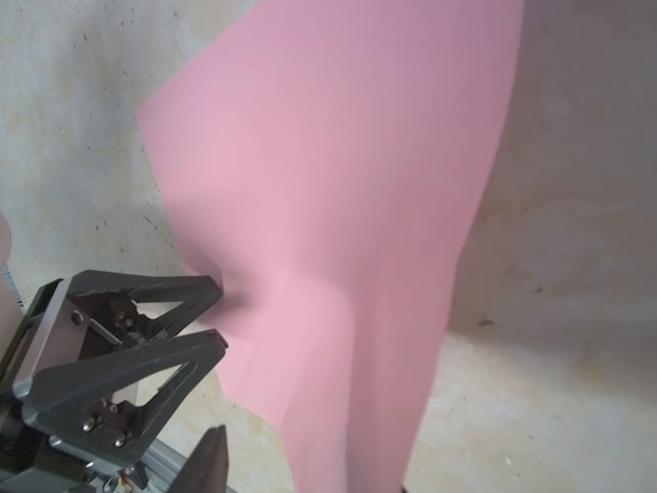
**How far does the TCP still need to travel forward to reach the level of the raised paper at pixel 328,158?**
Approximately 5.8 centimeters

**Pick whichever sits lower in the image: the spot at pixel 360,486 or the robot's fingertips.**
The spot at pixel 360,486

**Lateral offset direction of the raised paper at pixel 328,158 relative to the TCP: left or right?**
Right

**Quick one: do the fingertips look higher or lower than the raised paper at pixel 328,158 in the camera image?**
Lower

